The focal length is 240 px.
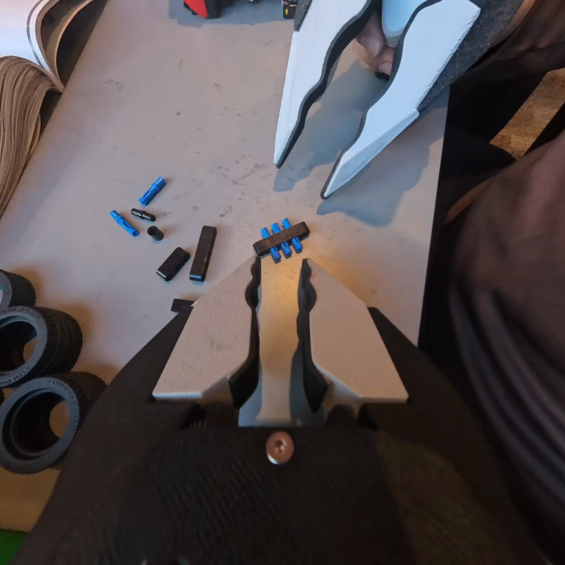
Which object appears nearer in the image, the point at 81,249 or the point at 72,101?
the point at 81,249

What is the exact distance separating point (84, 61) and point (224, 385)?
31.0 cm

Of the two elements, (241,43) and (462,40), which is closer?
(462,40)

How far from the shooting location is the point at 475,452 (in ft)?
0.173

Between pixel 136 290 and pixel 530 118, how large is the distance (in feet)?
5.666

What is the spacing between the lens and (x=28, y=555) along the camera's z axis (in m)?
0.040

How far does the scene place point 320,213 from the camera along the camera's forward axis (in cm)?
17.0

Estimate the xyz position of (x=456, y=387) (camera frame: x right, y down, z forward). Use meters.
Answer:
(0.152, 0.091, 0.206)

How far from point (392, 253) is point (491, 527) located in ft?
0.461

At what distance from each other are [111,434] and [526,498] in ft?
0.945

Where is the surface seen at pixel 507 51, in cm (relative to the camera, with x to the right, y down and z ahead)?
(18.3, -18.8, 19.3)

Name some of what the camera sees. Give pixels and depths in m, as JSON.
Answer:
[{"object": "black pin", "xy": [143, 214], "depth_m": 0.164}, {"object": "long black beam", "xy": [203, 253], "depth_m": 0.155}, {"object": "black bush", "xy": [155, 233], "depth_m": 0.158}]

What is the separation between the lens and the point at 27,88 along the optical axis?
0.577ft

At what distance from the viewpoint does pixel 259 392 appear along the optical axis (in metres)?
0.138

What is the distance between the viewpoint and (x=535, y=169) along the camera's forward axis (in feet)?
0.556

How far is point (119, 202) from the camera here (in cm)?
17.3

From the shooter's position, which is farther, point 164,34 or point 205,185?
point 164,34

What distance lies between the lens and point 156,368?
0.070m
